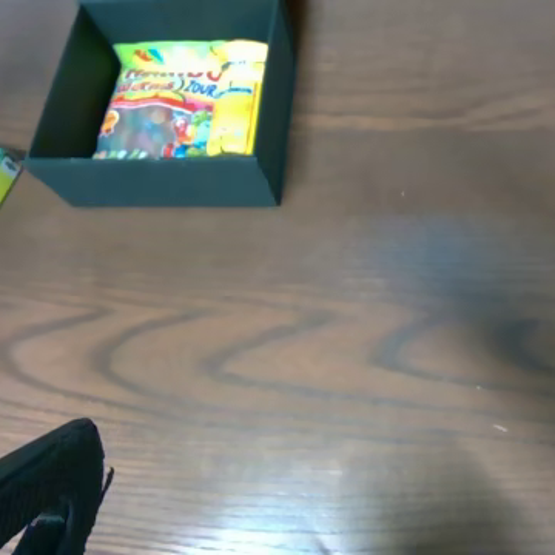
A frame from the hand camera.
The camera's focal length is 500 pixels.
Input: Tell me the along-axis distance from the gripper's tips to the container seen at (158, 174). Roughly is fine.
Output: 33 cm.
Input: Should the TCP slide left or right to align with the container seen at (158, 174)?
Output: Left.
